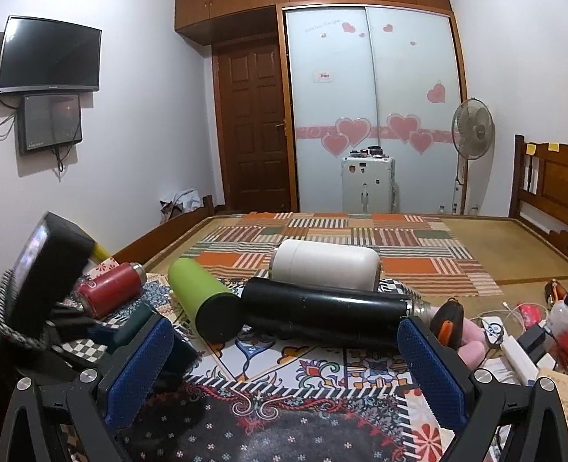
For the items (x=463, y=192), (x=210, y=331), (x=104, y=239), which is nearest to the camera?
(x=210, y=331)

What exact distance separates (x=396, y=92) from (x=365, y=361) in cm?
218.2

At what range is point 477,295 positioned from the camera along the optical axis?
599 mm

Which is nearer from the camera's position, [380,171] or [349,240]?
[349,240]

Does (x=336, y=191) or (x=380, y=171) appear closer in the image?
(x=380, y=171)

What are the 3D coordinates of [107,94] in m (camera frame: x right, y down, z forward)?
(-1.141, -0.907, 1.298)

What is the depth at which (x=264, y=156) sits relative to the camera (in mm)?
2808

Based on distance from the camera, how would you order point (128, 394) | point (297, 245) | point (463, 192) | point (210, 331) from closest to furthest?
point (128, 394)
point (210, 331)
point (297, 245)
point (463, 192)

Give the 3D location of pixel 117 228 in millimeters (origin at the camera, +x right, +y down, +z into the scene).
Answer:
(-1088, -30, 1509)

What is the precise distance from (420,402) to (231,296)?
0.741ft

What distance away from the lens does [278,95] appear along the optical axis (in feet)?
8.380

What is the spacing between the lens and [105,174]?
4.537ft

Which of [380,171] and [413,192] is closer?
[380,171]

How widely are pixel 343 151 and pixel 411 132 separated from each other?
1.972ft

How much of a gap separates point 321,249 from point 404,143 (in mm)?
2010

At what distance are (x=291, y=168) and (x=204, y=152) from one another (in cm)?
113.4

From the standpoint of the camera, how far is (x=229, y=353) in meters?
0.273

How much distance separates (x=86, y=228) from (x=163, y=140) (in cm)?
107.3

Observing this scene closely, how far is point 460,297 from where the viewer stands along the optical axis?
1.989 ft

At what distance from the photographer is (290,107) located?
202.1 centimetres

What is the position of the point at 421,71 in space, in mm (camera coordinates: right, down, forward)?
(1122, -1322, 1704)

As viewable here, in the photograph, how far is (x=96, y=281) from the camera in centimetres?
34.1

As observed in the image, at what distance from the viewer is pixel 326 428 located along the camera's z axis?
6.89 inches
